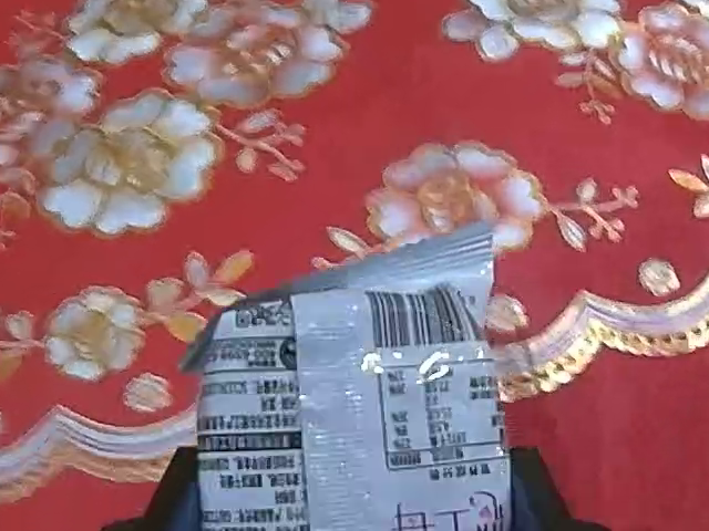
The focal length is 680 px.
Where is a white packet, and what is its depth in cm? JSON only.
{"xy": [353, 472], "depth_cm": 10.6}
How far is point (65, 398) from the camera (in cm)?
17.7
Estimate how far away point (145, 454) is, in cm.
17.0
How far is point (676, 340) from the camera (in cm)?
17.8
